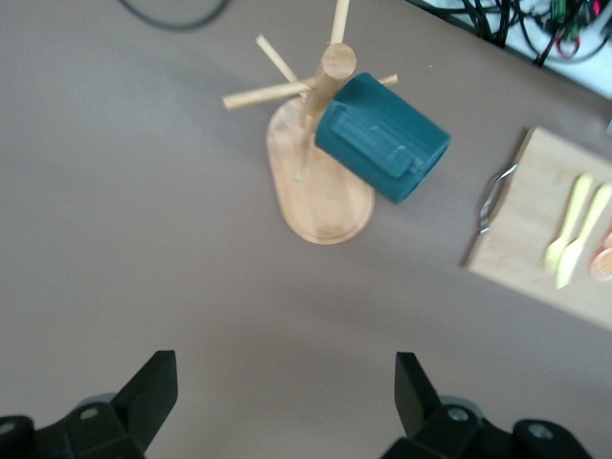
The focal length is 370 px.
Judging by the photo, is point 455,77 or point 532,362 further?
point 532,362

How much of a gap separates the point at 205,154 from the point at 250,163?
0.07m

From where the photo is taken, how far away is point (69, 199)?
523mm

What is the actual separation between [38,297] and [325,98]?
1.690 ft

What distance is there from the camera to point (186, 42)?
50.8cm

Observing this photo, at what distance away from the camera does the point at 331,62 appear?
255 millimetres

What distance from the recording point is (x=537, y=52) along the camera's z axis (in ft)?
1.84

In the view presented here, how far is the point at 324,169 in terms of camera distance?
1.778 ft

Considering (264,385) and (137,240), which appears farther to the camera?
(264,385)

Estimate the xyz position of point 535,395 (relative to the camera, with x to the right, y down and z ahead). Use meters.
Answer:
(0.401, 0.286, 0.649)

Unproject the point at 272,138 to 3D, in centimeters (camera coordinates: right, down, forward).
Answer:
(-5.3, -13.6, 52.9)

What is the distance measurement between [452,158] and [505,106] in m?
0.11

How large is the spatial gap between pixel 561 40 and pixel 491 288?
1.297 feet

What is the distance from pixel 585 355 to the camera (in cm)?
64.7

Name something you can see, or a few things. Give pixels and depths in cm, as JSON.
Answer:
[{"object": "cup", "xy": [382, 139], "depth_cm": 28.1}]

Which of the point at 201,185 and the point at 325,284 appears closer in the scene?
the point at 201,185

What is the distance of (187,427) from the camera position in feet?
1.95

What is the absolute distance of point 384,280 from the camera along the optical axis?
58.8cm
